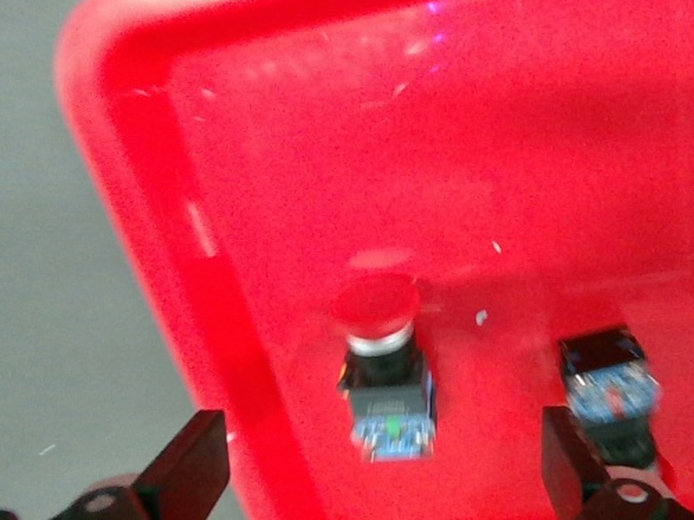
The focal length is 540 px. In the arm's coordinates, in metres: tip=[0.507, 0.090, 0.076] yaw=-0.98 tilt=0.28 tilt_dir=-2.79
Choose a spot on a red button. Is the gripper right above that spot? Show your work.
Red button: pixel (378, 304)
Spot straight below the gripper: (404, 343)
Error right in the image ≈ -0.013 m
Error up in the image ≈ 0.005 m
Image right, in the arm's axes = (cos(yaw), sin(yaw)) = (cos(-0.98), sin(-0.98)) = (0.557, -0.830)
Image up, in the arm's axes = (-sin(yaw), cos(yaw)) = (0.830, 0.557)
Move = error right × image right + error up × image up = -0.013 × (0.557, -0.830) + 0.005 × (0.830, 0.557) = (-0.003, 0.014) m
New position = tip + move = (0.507, 0.090) + (-0.003, 0.014) = (0.504, 0.104) m
Distance to move = √((-0.003)² + 0.014²) = 0.014 m
Lined up (within 0.02 m)? 0.014 < 0.02, so yes
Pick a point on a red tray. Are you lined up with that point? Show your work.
Red tray: pixel (575, 115)
Spot straight below the gripper: (404, 343)
Error right in the image ≈ 0.066 m
Error up in the image ≈ 0.087 m
Image right, in the arm's axes = (cos(yaw), sin(yaw)) = (cos(-0.98), sin(-0.98)) = (0.557, -0.830)
Image up, in the arm's axes = (-sin(yaw), cos(yaw)) = (0.830, 0.557)
Move = error right × image right + error up × image up = 0.066 × (0.557, -0.830) + 0.087 × (0.830, 0.557) = (0.109, -0.006) m
New position = tip + move = (0.507, 0.090) + (0.109, -0.006) = (0.616, 0.084) m
Distance to move = √(0.109² + (-0.006)²) = 0.109 m
Lined up (within 0.02 m)? 0.109 ≥ 0.02, so no
